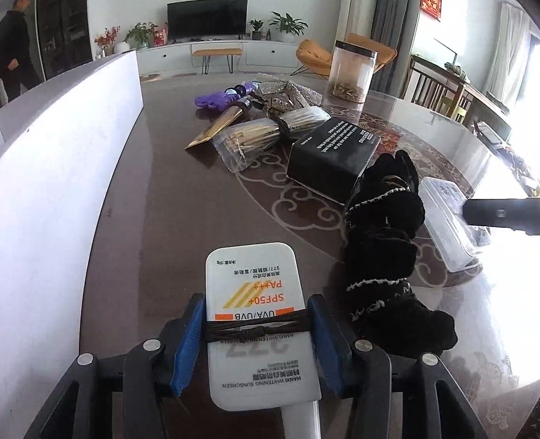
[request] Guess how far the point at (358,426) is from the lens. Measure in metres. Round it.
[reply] It's about 0.04 metres away.
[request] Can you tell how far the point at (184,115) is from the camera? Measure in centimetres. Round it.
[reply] 28 centimetres.
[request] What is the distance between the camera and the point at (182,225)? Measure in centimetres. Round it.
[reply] Maybe 16 centimetres.
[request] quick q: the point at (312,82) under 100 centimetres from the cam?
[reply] yes
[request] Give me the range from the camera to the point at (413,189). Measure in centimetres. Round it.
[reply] Around 18 centimetres.
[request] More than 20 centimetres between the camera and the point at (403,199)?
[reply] no
